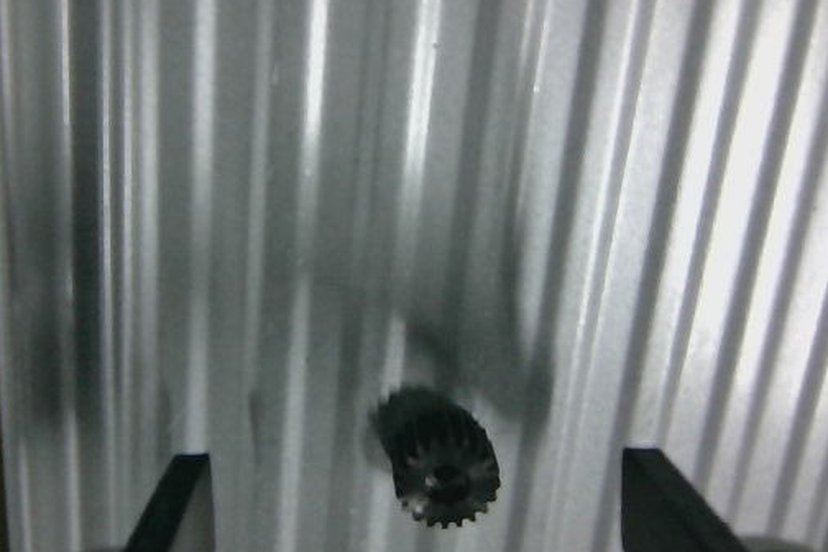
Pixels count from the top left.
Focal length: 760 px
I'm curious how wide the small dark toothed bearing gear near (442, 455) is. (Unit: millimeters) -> Somewhere near 21 mm.
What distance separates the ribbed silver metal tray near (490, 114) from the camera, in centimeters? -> Close to 14.6 cm.
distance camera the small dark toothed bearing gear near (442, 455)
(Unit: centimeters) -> About 15.3 cm.
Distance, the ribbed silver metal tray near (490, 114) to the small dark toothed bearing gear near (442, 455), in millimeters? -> My estimate is 69 mm.
